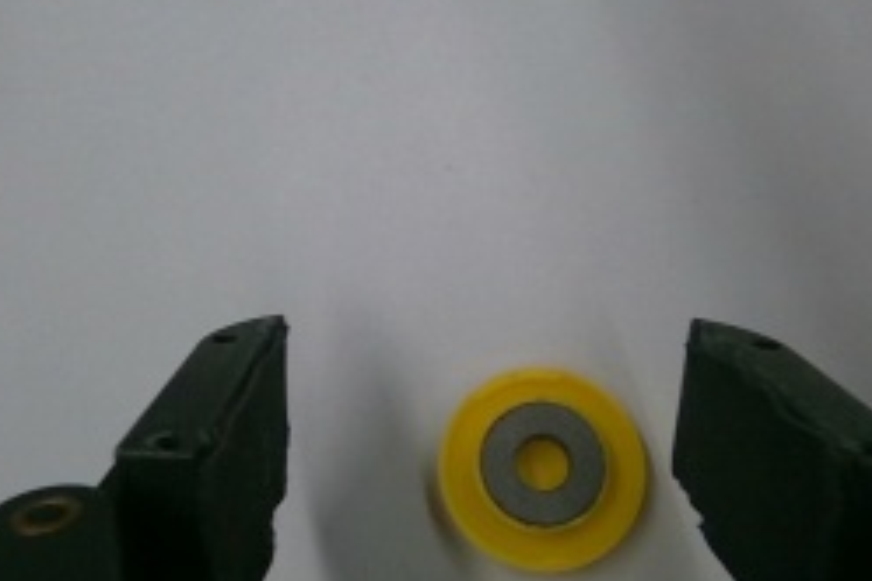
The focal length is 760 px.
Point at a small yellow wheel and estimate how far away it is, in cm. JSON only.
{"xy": [541, 446], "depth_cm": 11.3}
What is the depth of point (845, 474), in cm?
6.4
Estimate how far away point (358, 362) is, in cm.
12.4
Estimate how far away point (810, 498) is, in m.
0.068
